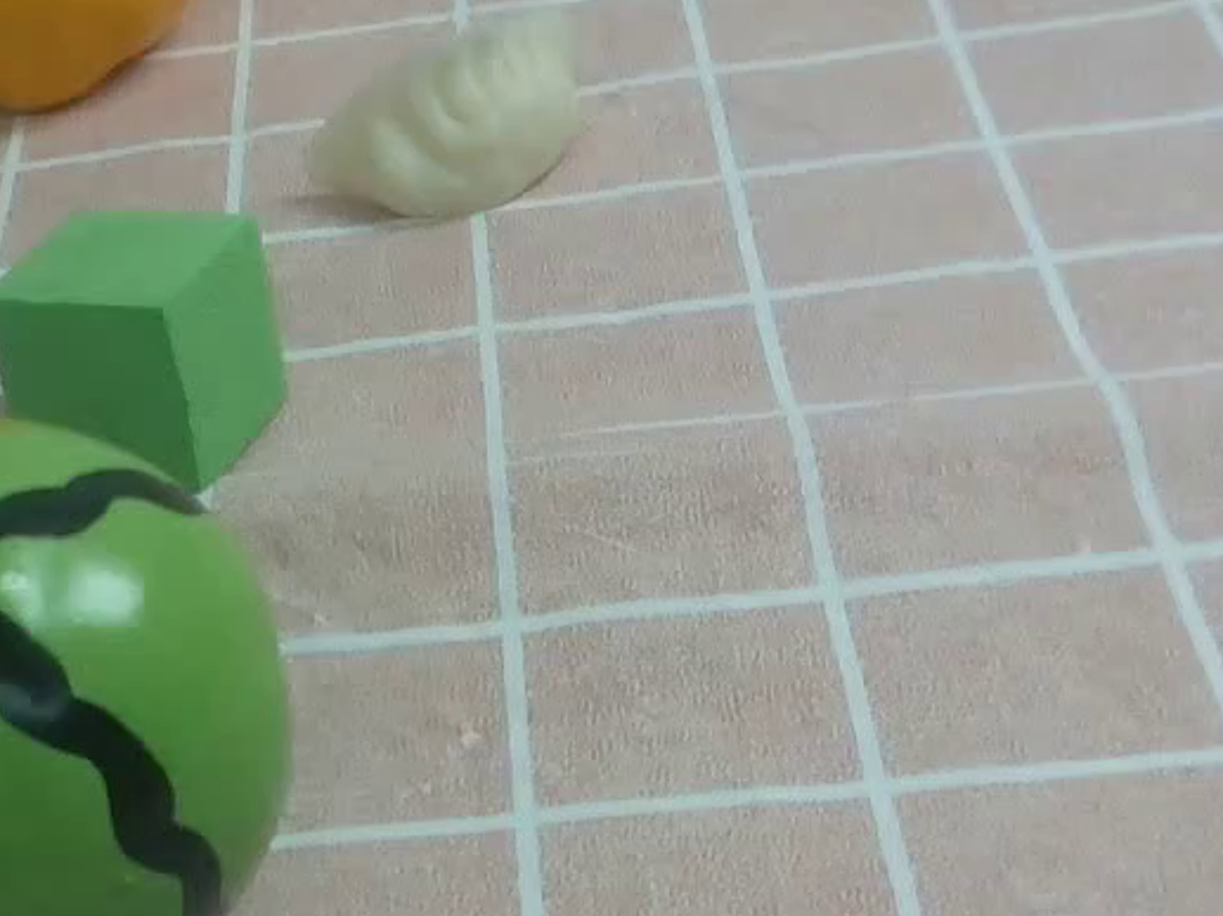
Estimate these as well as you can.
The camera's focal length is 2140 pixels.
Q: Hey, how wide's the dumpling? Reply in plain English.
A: Just about 3.1 centimetres.
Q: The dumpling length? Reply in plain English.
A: Probably 5.4 centimetres.
